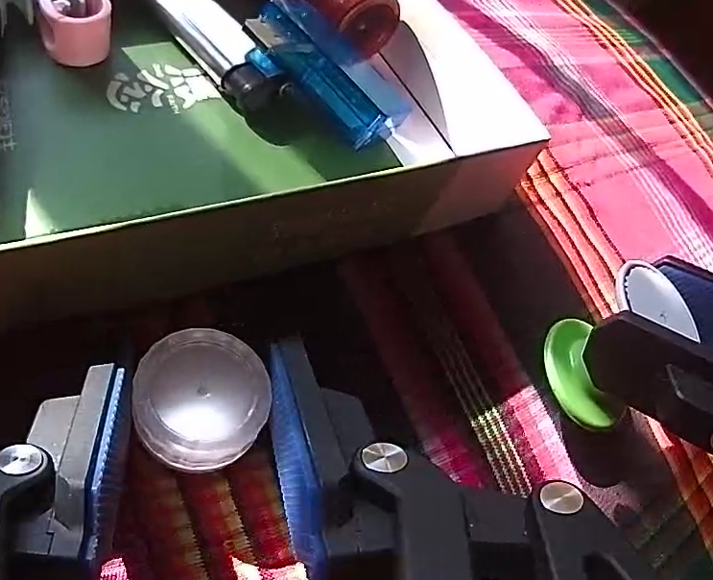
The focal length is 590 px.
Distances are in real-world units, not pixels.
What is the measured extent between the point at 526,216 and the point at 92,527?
161 mm

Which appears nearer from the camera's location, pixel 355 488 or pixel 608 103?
pixel 355 488

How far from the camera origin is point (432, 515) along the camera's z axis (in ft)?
0.255

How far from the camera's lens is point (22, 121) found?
142 mm

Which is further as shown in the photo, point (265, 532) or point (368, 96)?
point (368, 96)

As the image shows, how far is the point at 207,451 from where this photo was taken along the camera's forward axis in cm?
11.4

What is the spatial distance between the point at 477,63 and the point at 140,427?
0.139 m

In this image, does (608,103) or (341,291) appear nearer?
(341,291)

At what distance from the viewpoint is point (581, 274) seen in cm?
18.7

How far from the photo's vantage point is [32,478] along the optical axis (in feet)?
0.236

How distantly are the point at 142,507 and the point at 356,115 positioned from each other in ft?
0.381

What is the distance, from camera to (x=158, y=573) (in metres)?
0.105

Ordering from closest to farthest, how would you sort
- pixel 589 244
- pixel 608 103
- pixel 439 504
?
pixel 439 504 < pixel 589 244 < pixel 608 103

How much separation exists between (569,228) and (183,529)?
153 millimetres

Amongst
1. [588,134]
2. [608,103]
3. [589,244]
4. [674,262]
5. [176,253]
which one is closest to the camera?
[176,253]

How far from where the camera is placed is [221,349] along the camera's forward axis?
12.2cm

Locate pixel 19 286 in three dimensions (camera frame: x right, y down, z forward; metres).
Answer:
(-0.063, 0.001, 0.100)

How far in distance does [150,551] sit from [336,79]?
0.133 metres

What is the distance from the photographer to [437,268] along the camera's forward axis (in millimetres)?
168

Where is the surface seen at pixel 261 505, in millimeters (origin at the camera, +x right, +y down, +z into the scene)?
(-18, 46, 120)

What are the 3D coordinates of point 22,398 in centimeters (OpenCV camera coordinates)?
(-6.9, 2.6, 11.1)

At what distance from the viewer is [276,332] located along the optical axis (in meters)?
0.141
